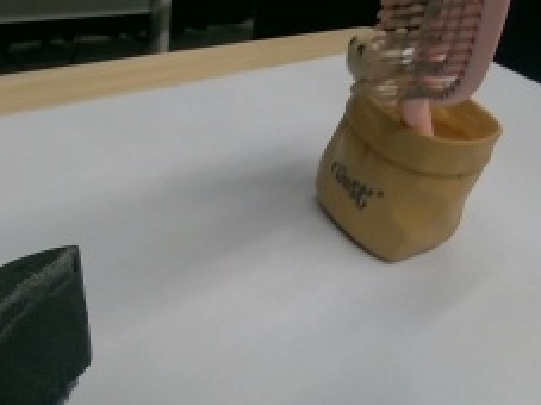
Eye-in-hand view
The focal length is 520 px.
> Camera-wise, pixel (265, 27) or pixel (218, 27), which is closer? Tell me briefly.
Pretty sure it's pixel (265, 27).
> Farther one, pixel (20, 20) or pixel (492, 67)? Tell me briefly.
Pixel (20, 20), I'd say.
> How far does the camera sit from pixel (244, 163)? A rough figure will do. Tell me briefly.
The camera is 33 cm from pixel (244, 163).
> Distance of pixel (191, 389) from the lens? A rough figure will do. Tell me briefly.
Maybe 20 cm.
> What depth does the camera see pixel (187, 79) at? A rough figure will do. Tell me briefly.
Estimated at 46 cm.
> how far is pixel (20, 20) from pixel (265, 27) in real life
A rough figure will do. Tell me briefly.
About 73 cm.
